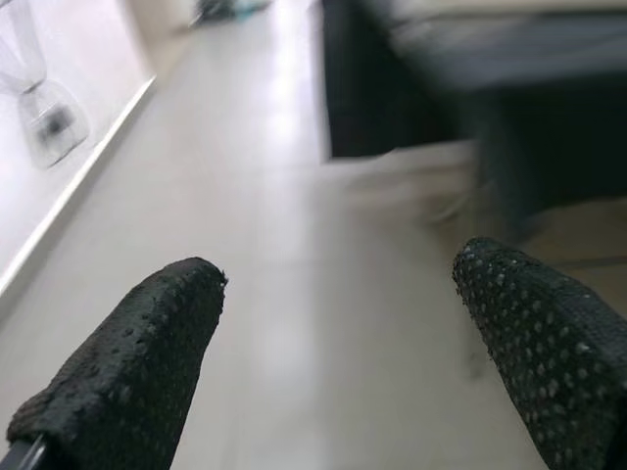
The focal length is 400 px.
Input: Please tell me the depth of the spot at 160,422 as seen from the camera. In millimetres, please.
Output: about 67 mm
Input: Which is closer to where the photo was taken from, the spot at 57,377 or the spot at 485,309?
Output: the spot at 57,377
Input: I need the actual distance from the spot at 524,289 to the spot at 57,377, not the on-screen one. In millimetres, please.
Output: about 79 mm
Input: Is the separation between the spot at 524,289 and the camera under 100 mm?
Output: yep
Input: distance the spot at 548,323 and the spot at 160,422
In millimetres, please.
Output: about 68 mm
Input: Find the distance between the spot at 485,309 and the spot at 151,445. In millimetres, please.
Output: about 70 mm
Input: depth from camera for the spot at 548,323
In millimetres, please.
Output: about 67 mm
